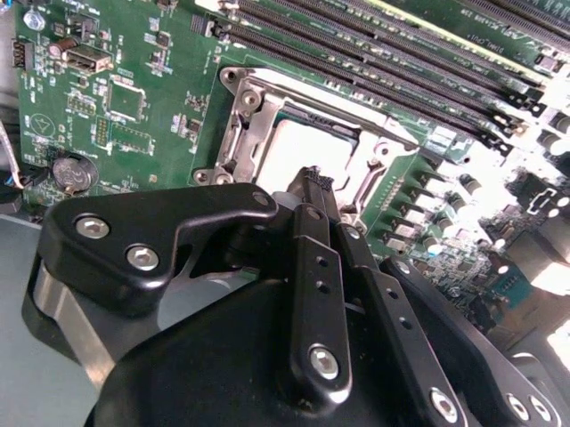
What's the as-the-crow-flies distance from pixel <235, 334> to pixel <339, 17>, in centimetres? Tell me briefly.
~13.3 cm

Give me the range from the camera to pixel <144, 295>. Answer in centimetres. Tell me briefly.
6.8 cm, roughly.

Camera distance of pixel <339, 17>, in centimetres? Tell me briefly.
14.5 cm, roughly.

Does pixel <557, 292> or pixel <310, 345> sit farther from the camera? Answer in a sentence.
Pixel <557, 292>, it's more distant.

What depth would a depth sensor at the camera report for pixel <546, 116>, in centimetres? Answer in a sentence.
That's 14.9 cm.

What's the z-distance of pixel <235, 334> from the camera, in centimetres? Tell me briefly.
7.1 cm or so.

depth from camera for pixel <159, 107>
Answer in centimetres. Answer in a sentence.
It's roughly 17.3 cm from the lens.

